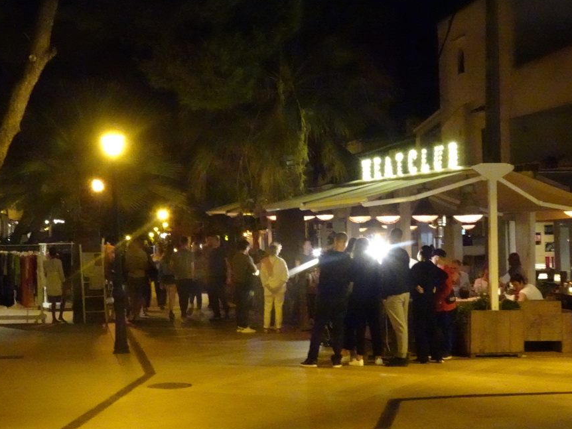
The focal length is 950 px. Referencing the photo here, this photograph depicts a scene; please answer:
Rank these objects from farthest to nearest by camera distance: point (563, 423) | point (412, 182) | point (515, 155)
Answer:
1. point (515, 155)
2. point (412, 182)
3. point (563, 423)

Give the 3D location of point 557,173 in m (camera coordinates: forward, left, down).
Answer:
(20.80, -6.01, -0.91)

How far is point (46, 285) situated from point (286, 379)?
8.91m

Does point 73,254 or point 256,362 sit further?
point 73,254

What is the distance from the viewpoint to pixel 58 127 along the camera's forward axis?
2004 cm

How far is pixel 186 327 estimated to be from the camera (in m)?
18.7

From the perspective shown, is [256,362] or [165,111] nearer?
[256,362]

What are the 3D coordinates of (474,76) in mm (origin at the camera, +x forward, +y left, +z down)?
(26455, -5299, -3874)

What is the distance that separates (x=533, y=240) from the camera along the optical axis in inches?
722

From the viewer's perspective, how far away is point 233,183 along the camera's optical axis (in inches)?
919

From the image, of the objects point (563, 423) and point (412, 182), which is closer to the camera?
point (563, 423)

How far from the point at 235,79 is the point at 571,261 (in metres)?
10.1

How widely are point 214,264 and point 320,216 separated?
2.69 m

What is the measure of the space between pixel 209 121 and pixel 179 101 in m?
1.20

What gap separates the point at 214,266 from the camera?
1985 centimetres

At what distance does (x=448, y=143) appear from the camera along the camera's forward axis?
1527 cm

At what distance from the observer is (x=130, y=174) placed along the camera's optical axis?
2105 centimetres

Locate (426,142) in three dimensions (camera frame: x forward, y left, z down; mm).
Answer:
(28627, -4259, -2175)

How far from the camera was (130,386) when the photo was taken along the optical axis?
454 inches

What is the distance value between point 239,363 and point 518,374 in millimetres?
3829

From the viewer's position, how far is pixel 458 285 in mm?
17050

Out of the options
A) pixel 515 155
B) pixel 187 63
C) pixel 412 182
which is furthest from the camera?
pixel 515 155

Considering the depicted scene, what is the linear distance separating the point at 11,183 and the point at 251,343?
27.5ft
